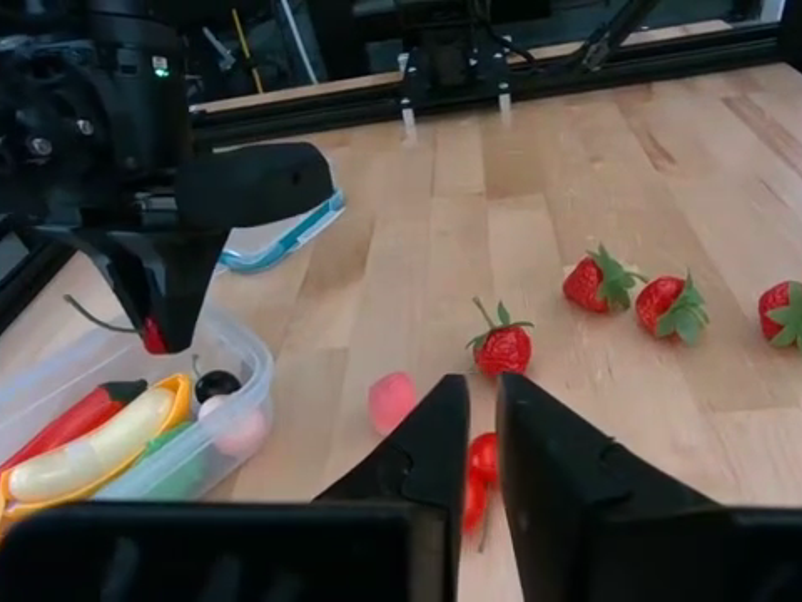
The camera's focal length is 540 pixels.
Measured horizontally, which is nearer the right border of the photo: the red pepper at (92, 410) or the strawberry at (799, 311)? the strawberry
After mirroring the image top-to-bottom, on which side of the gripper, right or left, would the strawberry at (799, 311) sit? right
